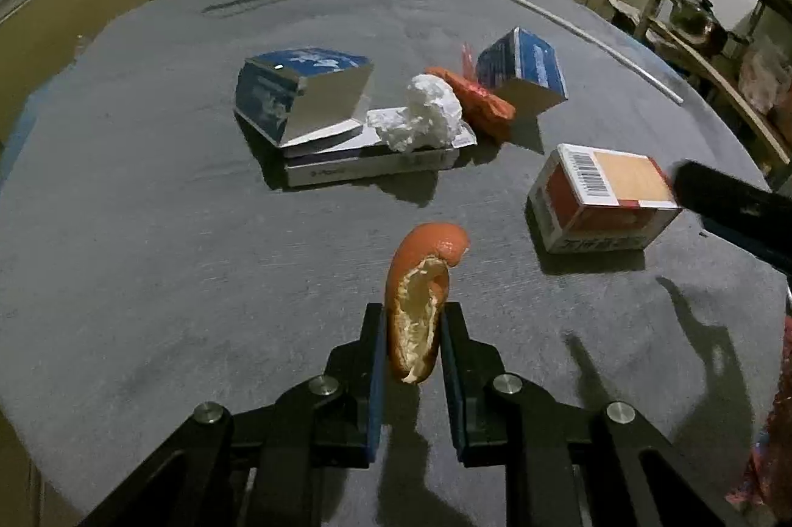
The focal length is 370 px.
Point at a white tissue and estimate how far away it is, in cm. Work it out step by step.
Position in the image: (431, 120)
Opposite edges: (389, 147), (453, 93)
Apparent size = sqrt((453 - 389)^2 + (147 - 93)^2) = 84 px
Actual size: about 4.6 cm
Distance = focal length * actual size / apparent size = 370 * 4.6 / 84 = 20.3 cm
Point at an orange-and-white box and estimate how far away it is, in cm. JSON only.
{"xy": [593, 199], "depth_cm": 17.2}
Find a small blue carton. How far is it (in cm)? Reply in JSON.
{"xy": [298, 95], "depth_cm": 18.3}
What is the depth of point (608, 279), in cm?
19.9
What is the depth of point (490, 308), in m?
0.180
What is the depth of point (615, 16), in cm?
123.9
